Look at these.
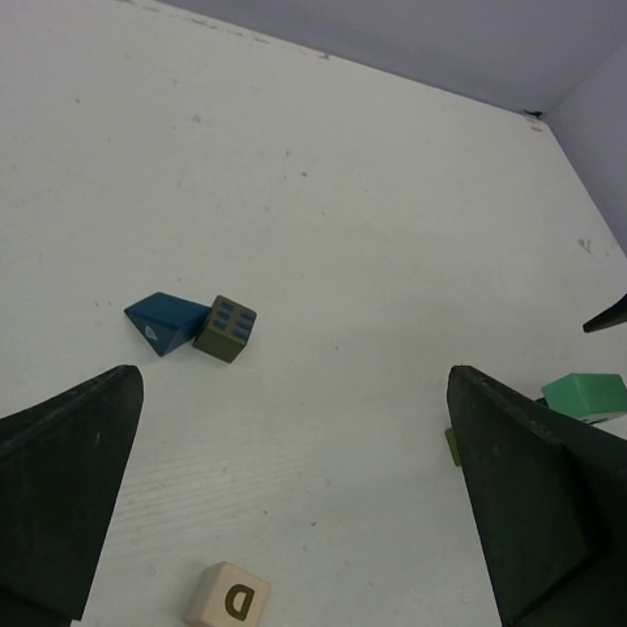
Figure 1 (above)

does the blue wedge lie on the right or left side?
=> left
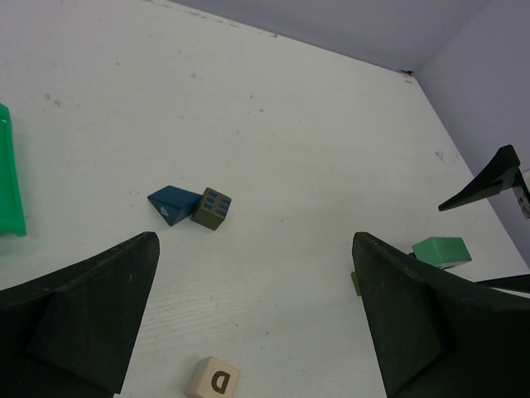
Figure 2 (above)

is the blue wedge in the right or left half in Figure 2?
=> left
